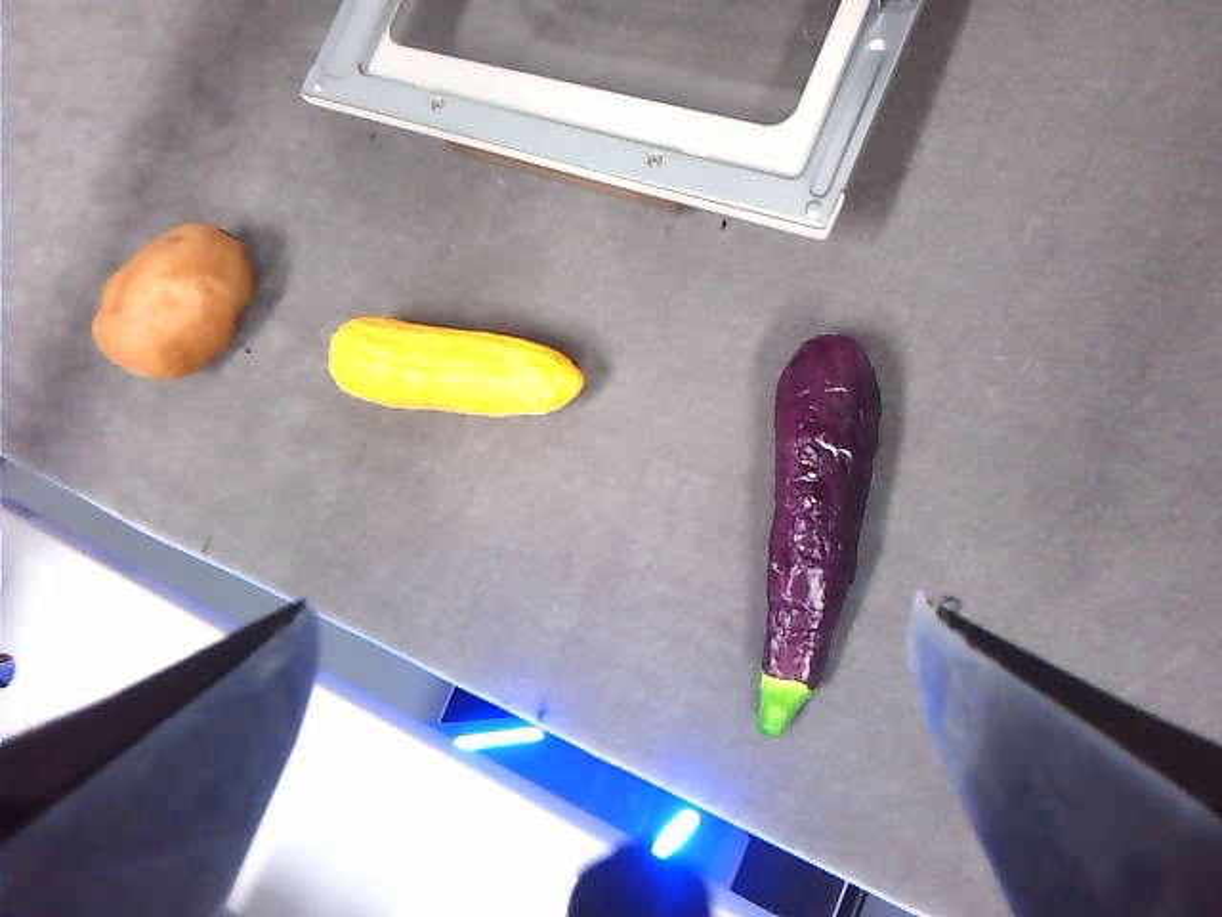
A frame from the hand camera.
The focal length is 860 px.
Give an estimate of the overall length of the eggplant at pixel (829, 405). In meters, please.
0.149 m
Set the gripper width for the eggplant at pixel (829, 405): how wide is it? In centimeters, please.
3.4 cm
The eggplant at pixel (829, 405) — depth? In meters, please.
0.346 m
